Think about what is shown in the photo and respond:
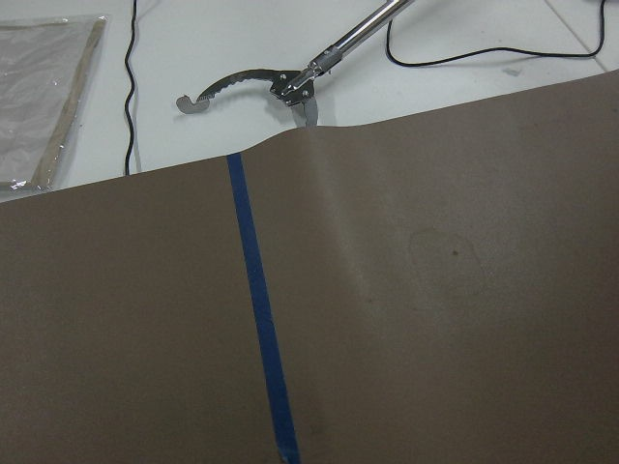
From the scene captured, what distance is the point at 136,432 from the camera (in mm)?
234

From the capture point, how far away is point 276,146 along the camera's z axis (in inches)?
12.61

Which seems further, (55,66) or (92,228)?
(55,66)

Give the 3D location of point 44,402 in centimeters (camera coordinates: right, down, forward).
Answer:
(-14.5, 9.2, 24.4)

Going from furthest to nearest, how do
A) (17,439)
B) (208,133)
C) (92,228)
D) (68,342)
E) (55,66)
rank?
(55,66)
(208,133)
(92,228)
(68,342)
(17,439)

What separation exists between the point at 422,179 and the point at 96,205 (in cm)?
22.3

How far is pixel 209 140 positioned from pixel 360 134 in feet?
0.68

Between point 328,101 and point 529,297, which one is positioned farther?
point 328,101

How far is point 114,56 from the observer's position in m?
0.55

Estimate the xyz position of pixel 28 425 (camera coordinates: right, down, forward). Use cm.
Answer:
(-15.0, 10.2, 23.9)

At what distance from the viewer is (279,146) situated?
32.0 centimetres

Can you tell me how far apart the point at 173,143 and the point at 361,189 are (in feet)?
0.84

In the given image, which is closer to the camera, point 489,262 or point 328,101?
point 489,262

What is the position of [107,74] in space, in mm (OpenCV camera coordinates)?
(-241, -191, 536)

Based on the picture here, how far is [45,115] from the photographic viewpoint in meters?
0.49

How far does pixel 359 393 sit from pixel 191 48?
1.560 feet

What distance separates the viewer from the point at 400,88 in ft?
1.63

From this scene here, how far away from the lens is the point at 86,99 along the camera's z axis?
0.52 metres

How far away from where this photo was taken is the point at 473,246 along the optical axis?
0.28 meters

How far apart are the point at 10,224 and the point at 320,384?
23.6 cm

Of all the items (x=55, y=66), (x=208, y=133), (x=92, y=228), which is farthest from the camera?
(x=55, y=66)

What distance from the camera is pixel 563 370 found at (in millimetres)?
236

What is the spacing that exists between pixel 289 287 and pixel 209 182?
0.10 metres
